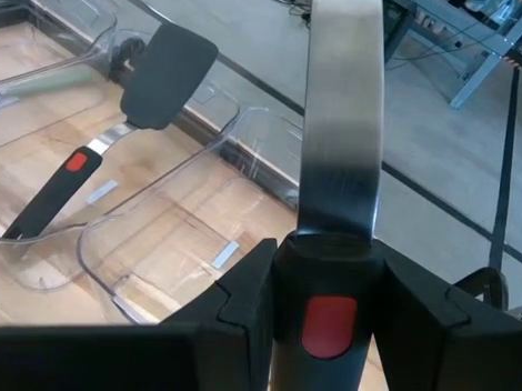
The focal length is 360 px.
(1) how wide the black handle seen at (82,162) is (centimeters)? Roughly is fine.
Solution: 2 centimeters.
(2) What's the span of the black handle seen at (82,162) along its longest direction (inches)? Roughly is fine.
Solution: 4 inches.
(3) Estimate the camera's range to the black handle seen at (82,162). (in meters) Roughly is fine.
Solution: 0.33 meters.
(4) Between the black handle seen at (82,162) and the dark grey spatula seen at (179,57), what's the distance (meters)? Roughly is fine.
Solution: 0.15 meters.
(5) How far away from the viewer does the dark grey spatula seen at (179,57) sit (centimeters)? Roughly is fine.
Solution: 39 centimeters.
